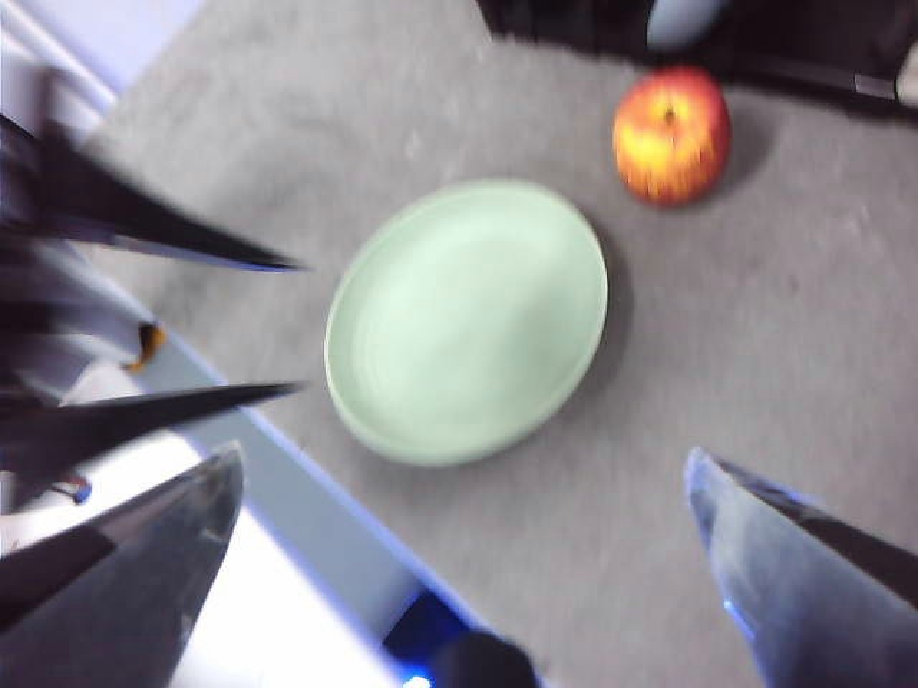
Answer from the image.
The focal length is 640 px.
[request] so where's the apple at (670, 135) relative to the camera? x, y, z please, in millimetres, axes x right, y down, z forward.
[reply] (114, -118, 370)
